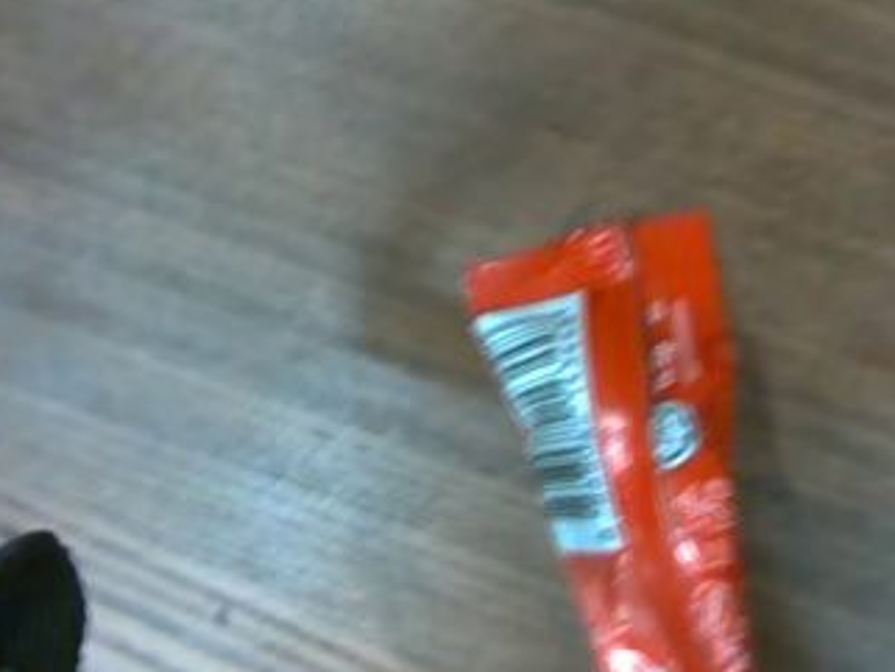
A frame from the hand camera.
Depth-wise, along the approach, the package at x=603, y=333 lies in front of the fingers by 3 centimeters.
